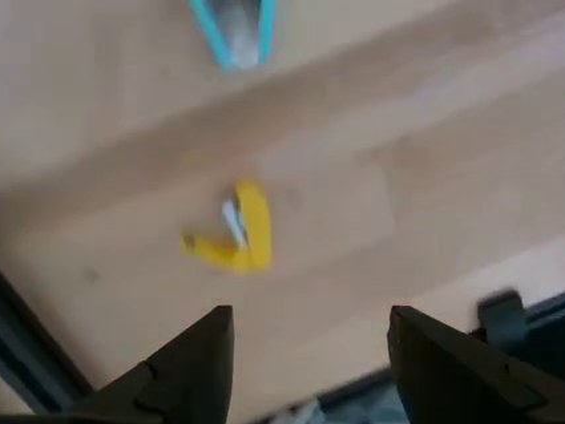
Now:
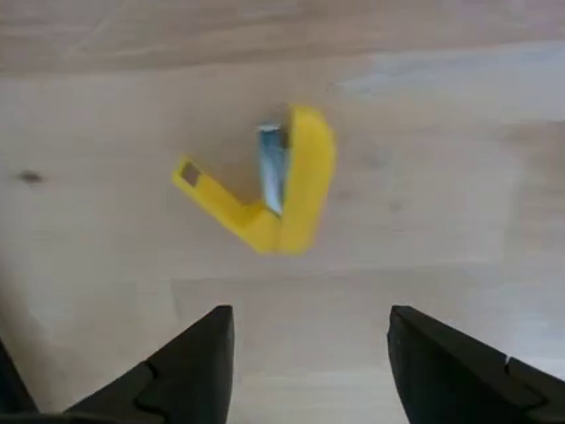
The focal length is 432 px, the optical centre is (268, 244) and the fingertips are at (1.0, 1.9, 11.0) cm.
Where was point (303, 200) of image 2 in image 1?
[258, 234]
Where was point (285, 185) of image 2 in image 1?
[245, 229]
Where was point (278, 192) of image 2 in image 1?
[243, 234]
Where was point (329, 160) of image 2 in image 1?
[265, 206]
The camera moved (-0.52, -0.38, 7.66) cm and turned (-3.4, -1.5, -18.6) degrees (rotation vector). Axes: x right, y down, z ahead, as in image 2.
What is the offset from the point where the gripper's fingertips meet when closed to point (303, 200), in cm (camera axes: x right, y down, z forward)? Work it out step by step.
Match in image 1: (258, 234)
Lens distortion: small
Without the rotation = (258, 234) rotated by (3.4, 1.5, 18.6) degrees = (277, 208)
Shift in x = 277 - 303 = -26 px
Pixels from centre = 277 - 268 = 9 px
Depth = (focal length * move right - pixels from centre * move ahead) / shift = (432 * (-0.52) - 9 * 7.66) / (-26) = (-224.64 - 68.94) / (-26) = -293.58 / (-26) = 11.3 cm
Right of the camera = (x - centre x) * depth / focal length = (303 - 268) * 11.3 / 432 = 0.9 cm
Down from the camera = (y - centre y) * depth / focal length = (200 - 244) * 11.3 / 432 = -1.2 cm
From the fingertips = (right, down, depth) - fingertips = (0.9, -1.2, 11.3) - (1.0, 1.9, 11.0) = (-0.1, -3.1, 0.3) cm
If I closed now, would that point be between the fingertips? no
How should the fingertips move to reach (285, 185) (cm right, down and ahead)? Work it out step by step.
Match in image 1: (245, 229)
Lens distortion: small
Without the rotation = (245, 229) rotated by (3.4, 1.5, 18.6) degrees = (266, 199)
Shift in x = 266 - 285 = -19 px
Pixels from centre = 266 - 268 = -2 px
Depth = (focal length * move right - pixels from centre * move ahead) / shift = (432 * (-0.52) - (-2) * 7.66) / (-19) = (-224.64 - (-15.32)) / (-19) = -209.32 / (-19) = 11.0 cm
Right of the camera = (x - centre x) * depth / focal length = (285 - 268) * 11.0 / 432 = 0.4 cm
Down from the camera = (y - centre y) * depth / focal length = (185 - 244) * 11.0 / 432 = -1.5 cm
From the fingertips = (right, down, depth) - fingertips = (0.4, -1.5, 11.0) - (1.0, 1.9, 11.0) = (-0.6, -3.4, 0.0) cm
If I closed now, would that point be between the fingertips? no
